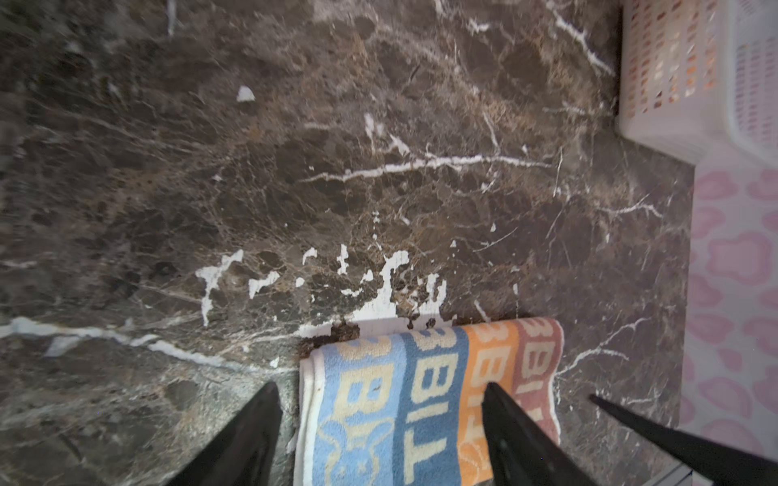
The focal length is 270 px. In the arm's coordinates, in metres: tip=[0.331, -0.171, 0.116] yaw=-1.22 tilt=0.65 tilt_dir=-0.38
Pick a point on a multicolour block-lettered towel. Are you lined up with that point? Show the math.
Multicolour block-lettered towel: pixel (420, 400)
Going straight down, the gripper lands at: (305, 321)
Gap right in the picture ≈ 0.084 m
Gap up in the picture ≈ -0.064 m
Picture right, in the arm's axes = (cos(yaw), sin(yaw)) = (cos(-1.22), sin(-1.22)) = (0.344, -0.939)
Picture up, in the arm's axes = (-sin(yaw), cos(yaw)) = (0.939, 0.344)
Move = gap right × picture right + gap up × picture up = 0.084 × (0.344, -0.939) + (-0.064) × (0.939, 0.344) = (-0.031, -0.101) m
Target = tip + move = (0.331, -0.171) + (-0.031, -0.101) = (0.300, -0.272) m
Distance to move = √((-0.031)² + (-0.101)²) = 0.106 m
Lined up (within 0.02 m)? 0.106 ≥ 0.02, so no
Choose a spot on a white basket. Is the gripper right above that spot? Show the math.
White basket: pixel (674, 76)
Going straight down, the gripper lands at: (305, 321)
Gap right in the picture ≈ 0.386 m
Gap up in the picture ≈ 0.221 m
Picture right, in the arm's axes = (cos(yaw), sin(yaw)) = (cos(-1.22), sin(-1.22)) = (0.344, -0.939)
Picture up, in the arm's axes = (-sin(yaw), cos(yaw)) = (0.939, 0.344)
Move = gap right × picture right + gap up × picture up = 0.386 × (0.344, -0.939) + 0.221 × (0.939, 0.344) = (0.340, -0.286) m
Target = tip + move = (0.331, -0.171) + (0.340, -0.286) = (0.671, -0.457) m
Distance to move = √(0.340² + (-0.286)²) = 0.444 m
Lined up (within 0.02 m)? 0.444 ≥ 0.02, so no
